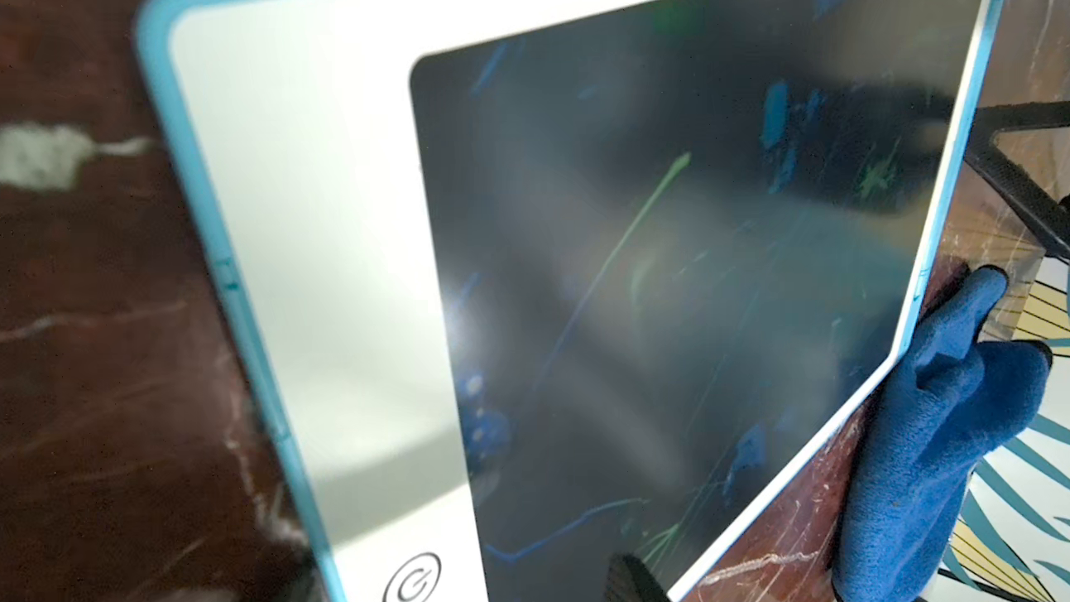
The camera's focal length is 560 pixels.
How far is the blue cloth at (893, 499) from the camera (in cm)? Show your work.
Physical size ≈ 16.1 cm
Edges: (836, 590), (994, 342)
Size in the image = √((994 - 836)² + (590 - 342)²) = 294 px
Distance = focal length · physical size / size in the image = 560 · 16.1 / 294 = 30.7 cm
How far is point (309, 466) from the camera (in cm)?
8.7
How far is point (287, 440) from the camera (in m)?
0.083
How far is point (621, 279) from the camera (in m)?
0.120
